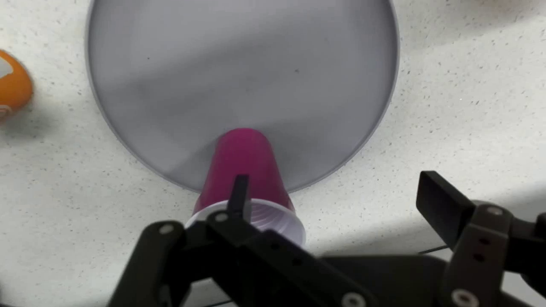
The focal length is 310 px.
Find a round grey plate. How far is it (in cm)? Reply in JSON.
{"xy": [207, 66], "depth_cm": 27.4}
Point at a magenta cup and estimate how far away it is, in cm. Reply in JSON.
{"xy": [243, 157], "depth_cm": 25.9}
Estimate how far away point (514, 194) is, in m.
0.41
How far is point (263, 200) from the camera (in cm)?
20.8
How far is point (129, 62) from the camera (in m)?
0.26
